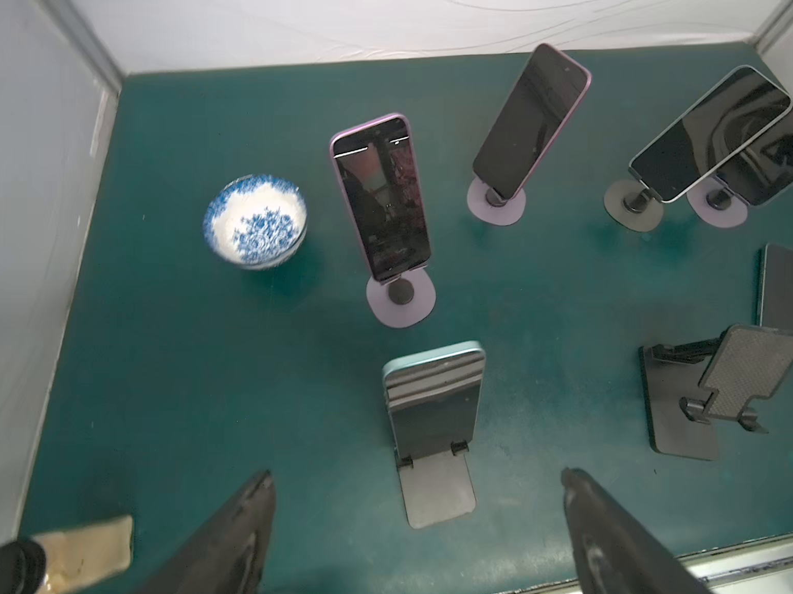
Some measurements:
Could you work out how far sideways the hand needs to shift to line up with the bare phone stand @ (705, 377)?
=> Estimate: 26.7 cm to the right.
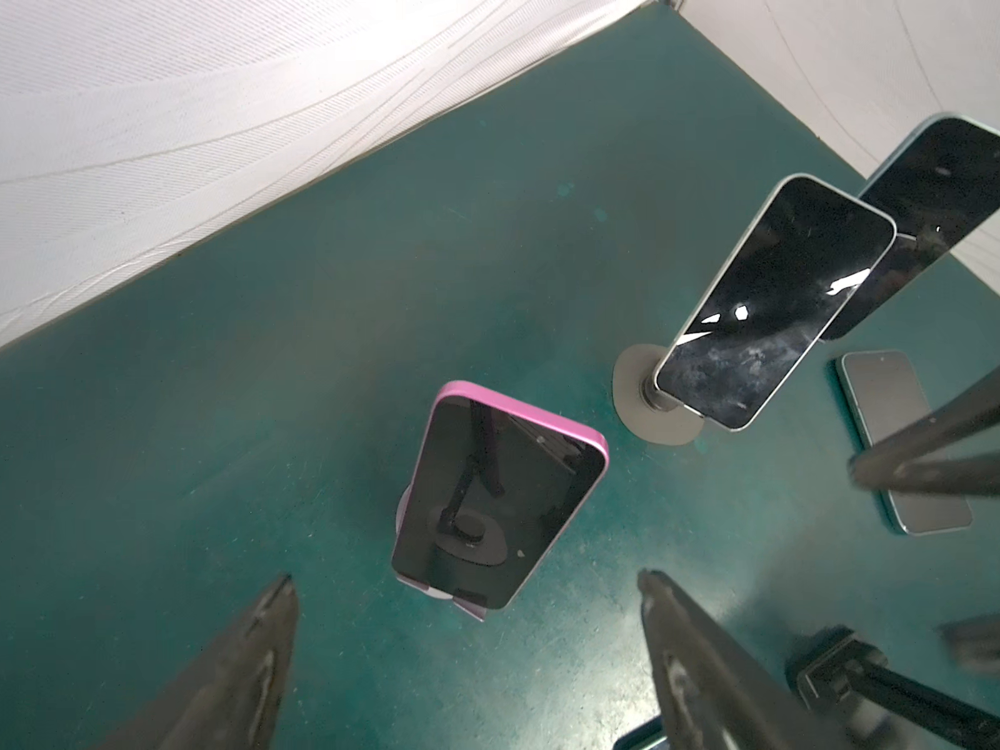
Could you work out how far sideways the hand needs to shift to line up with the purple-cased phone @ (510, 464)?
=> Estimate: 1.6 cm to the right.
